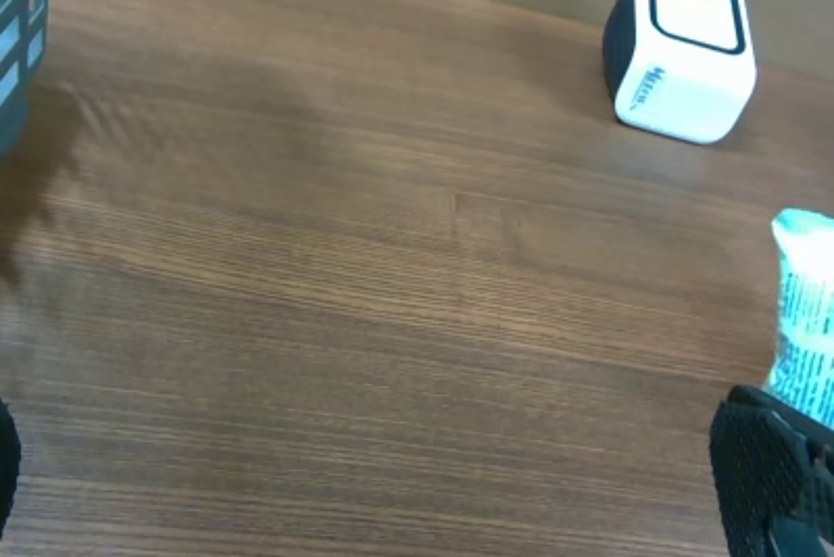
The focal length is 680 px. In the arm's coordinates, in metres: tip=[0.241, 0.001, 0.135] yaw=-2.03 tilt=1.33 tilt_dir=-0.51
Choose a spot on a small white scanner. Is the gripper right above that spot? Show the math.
Small white scanner: at (680, 61)
Going straight down, the gripper lands: below the picture
Gap right in the picture ~ 0.236 m
Gap up in the picture ~ 0.354 m
Picture right, in the arm's axes = (cos(yaw), sin(yaw)) = (cos(-2.03), sin(-2.03)) = (-0.443, -0.896)
Picture up, in the arm's axes = (-sin(yaw), cos(yaw)) = (0.896, -0.443)
Move = gap right * picture right + gap up * picture up = 0.236 * (-0.443, -0.896) + 0.354 * (0.896, -0.443) = (0.213, -0.368) m
Target = tip + move = (0.241, 0.001) + (0.213, -0.368) = (0.454, -0.367) m
Length of the move = sqrt(0.213**2 + (-0.368)**2) = 0.425 m
Lined up (within 0.02 m)? 0.425 >= 0.02, so no
